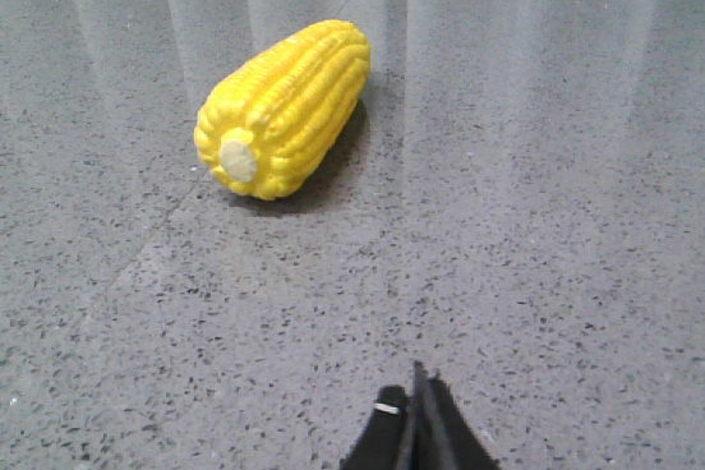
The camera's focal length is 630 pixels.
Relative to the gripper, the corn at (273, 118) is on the left.
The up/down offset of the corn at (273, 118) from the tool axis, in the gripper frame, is 37 mm up.
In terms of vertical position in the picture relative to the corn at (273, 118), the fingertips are further down.
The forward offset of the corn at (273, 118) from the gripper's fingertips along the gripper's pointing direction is 147 mm.
